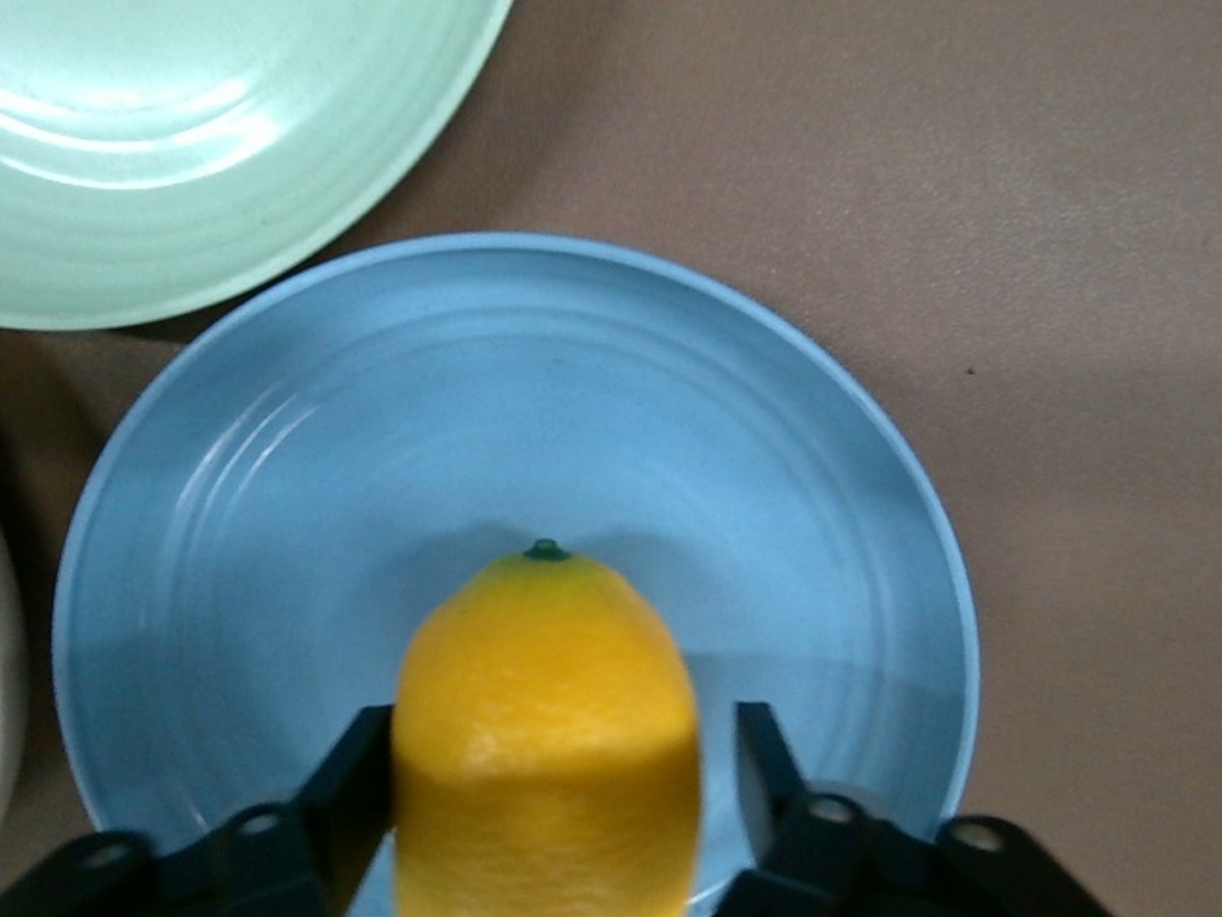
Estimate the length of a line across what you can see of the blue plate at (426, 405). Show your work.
Physical size ≈ 18.2 cm
Opposite edges: (79, 509), (972, 616)
Size in pixels = √((972 - 79)² + (616 - 509)²) = 899 px
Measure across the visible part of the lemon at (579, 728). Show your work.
Physical size ≈ 5.2 cm
Opposite edges: (392, 728), (697, 728)
Size in pixels = 697 - 392 = 305 px
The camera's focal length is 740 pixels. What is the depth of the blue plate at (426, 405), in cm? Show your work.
Depth = focal length · physical size / size in pixels = 740 · 18.2 / 899 = 15.0 cm
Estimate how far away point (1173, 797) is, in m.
0.186
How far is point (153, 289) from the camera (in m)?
0.140
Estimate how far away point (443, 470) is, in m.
0.164
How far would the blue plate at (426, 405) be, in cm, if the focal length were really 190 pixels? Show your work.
Depth = focal length · physical size / size in pixels = 190 · 18.2 / 899 = 3.8 cm
